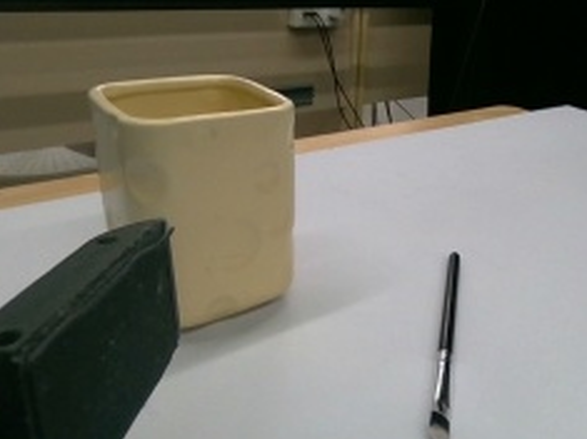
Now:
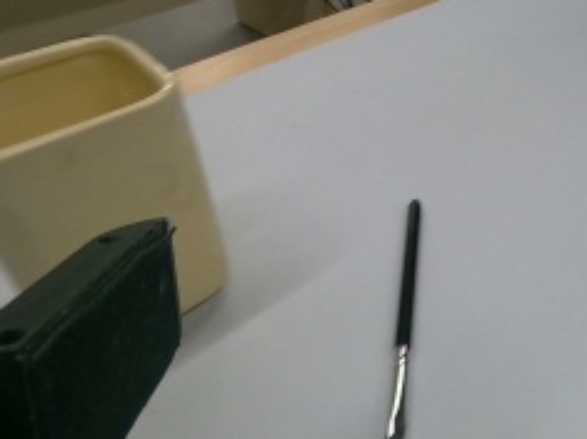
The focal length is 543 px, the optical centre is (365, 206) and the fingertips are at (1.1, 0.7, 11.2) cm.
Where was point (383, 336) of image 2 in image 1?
[427, 343]
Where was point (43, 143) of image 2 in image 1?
[197, 119]
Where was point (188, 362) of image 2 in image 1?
[249, 348]
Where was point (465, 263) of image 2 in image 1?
[500, 300]
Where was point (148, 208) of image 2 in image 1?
[254, 197]
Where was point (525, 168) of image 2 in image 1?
[550, 240]
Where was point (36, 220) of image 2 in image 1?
[173, 183]
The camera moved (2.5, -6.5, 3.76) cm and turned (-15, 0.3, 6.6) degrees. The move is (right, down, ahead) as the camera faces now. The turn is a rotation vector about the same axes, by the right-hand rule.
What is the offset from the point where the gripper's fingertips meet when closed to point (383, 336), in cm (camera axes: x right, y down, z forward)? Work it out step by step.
Match in image 1: (427, 343)
Lens distortion: small
Without the rotation = (427, 343) rotated by (15, -0.3, -6.6) degrees = (429, 191)
Parallax in y = 191 − 336 = -145 px
Pixels from centre = 191 − 206 = -15 px
Depth = (focal length × move down − pixels from centre × move ahead) ÷ parallax = (543 × (-6.5) − (-15) × 3.76) ÷ (-145) = (-3529.5 − (-56.4)) ÷ (-145) = -3473.1 ÷ (-145) = 24.0 cm
Right of the camera = (x − centre x) × depth ÷ focal length = (383 − 365) × 24.0 ÷ 543 = 0.8 cm
Down from the camera = (y − centre y) × depth ÷ focal length = (336 − 206) × 24.0 ÷ 543 = 5.7 cm
From the fingertips = (right, down, depth) − fingertips = (0.8, 5.7, 24.0) − (1.1, 0.7, 11.2) = (-0.3, 5.0, 12.8) cm
Is that point where the fingertips would close? no
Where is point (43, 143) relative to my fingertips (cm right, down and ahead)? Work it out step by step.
Match in image 1: (197, 119)
Lens distortion: small
Without the rotation = (197, 119) rotated by (15, -0.3, -6.6) degrees = (163, -14)
Parallax in y = -14 − 143 = -157 px
Pixels from centre = -14 − 206 = -220 px
Depth = (focal length × move down − pixels from centre × move ahead) ÷ parallax = (543 × (-6.5) − (-220) × 3.76) ÷ (-157) = (-3529.5 − (-827.2)) ÷ (-157) = -2702.3 ÷ (-157) = 17.2 cm
Right of the camera = (x − centre x) × depth ÷ focal length = (43 − 365) × 17.2 ÷ 543 = -10.2 cm
Down from the camera = (y − centre y) × depth ÷ focal length = (143 − 206) × 17.2 ÷ 543 = -2.0 cm
From the fingertips = (right, down, depth) − fingertips = (-10.2, -2.0, 17.2) − (1.1, 0.7, 11.2) = (-11.3, -2.7, 6.0) cm
Is that point where the fingertips would close? no
